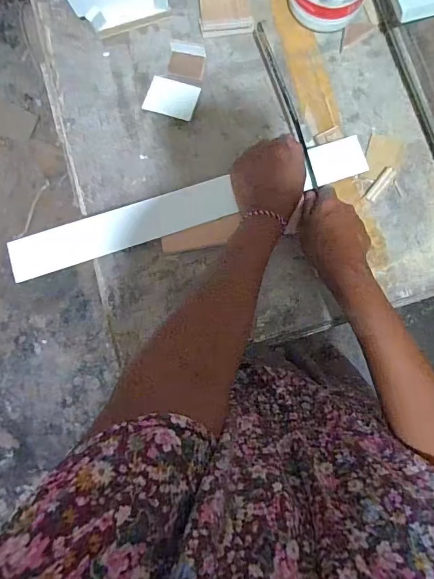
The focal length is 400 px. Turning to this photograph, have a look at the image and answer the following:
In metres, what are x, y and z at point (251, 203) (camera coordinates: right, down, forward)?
(0.038, -0.095, 0.429)

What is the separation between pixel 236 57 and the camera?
50.2 cm

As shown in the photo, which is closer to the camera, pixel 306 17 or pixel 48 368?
pixel 306 17

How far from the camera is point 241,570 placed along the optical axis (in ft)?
0.702

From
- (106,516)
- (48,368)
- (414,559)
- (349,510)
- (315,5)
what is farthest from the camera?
(48,368)

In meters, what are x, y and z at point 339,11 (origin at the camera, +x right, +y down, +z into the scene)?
(0.149, -0.340, 0.443)

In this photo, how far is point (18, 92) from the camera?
4.655ft

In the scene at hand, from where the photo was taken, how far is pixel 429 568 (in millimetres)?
229

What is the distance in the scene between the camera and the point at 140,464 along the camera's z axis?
207mm

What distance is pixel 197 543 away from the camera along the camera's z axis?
7.71 inches

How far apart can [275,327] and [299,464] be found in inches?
7.72

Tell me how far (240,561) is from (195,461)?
5.0cm

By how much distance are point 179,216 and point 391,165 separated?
0.270m

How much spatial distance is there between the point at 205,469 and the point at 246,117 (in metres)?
0.412

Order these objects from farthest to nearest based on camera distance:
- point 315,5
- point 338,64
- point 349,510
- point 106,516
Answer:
point 338,64
point 315,5
point 349,510
point 106,516

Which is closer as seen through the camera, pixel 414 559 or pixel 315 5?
pixel 414 559

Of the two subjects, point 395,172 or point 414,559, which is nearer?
point 414,559

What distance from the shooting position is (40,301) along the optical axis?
142.3 centimetres

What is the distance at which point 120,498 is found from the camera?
0.191m

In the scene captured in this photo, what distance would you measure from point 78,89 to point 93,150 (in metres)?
0.087

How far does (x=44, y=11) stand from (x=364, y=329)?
57.5 centimetres

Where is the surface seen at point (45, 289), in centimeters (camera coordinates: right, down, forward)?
(-57.4, -1.1, 141.4)

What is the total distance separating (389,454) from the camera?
0.297 m
